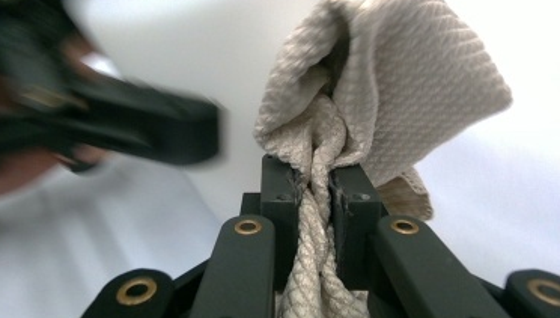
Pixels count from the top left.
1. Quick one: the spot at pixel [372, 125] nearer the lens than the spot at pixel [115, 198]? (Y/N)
Y
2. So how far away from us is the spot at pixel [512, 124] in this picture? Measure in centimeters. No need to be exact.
17 cm
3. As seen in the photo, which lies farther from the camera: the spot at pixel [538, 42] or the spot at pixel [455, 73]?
the spot at pixel [538, 42]
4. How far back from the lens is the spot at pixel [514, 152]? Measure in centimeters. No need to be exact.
16 cm
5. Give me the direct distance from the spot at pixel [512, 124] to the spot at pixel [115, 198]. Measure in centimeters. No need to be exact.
25 cm
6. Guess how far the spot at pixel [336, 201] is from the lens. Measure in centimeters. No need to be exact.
8 cm
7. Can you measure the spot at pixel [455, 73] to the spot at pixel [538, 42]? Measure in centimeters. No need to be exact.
18 cm
